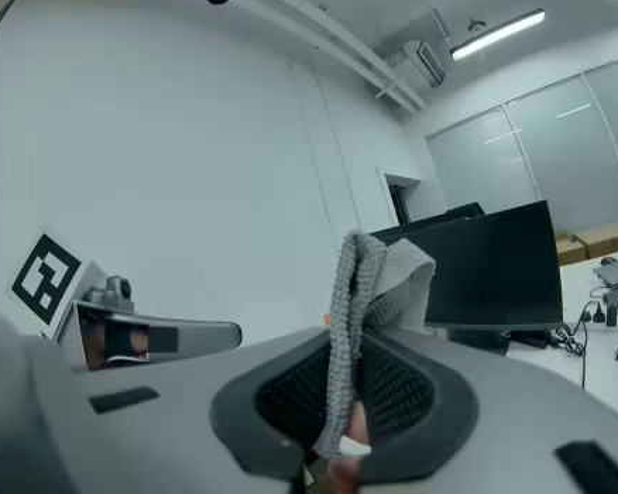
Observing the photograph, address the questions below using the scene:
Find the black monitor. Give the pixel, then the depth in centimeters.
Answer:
(497,273), 42.0 centimeters

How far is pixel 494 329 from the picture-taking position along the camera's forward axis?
1.453 ft

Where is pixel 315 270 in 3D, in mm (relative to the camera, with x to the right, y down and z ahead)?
(37, 141, 1301)

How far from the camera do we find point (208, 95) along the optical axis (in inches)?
40.28

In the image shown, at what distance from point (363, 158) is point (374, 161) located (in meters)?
0.201

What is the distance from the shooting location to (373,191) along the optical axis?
184.7 centimetres

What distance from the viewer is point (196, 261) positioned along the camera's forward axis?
0.919 m

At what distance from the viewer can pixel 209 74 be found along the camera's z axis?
1.033 meters

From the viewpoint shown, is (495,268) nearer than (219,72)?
Yes

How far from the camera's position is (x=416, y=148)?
269.4 cm

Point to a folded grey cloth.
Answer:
(377, 278)

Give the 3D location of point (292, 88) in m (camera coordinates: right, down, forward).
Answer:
(-0.169, -1.245, 1.441)

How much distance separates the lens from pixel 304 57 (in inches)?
62.99

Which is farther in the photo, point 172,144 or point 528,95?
point 528,95

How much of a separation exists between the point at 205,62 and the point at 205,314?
1.428 m

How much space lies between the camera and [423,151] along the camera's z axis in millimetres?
2630

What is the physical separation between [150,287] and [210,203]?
1.479ft

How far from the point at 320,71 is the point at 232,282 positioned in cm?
207.5

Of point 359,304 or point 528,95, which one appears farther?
point 528,95
